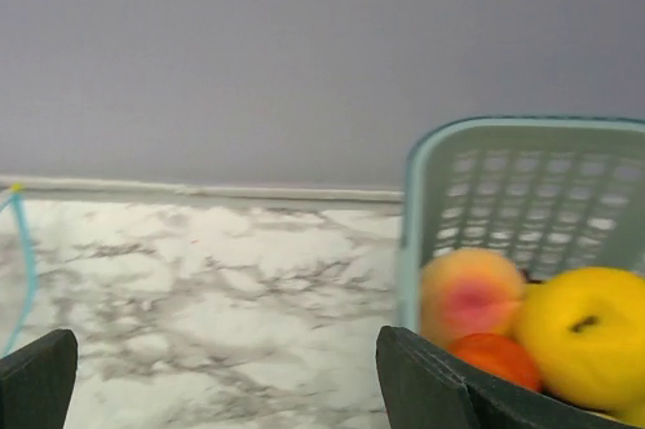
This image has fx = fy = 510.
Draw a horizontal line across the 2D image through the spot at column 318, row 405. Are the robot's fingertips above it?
Yes.
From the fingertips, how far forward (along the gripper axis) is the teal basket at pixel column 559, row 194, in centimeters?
20.8 cm.
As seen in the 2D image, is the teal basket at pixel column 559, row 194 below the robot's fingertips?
No.
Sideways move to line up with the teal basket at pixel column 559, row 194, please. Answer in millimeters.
247 mm to the right.
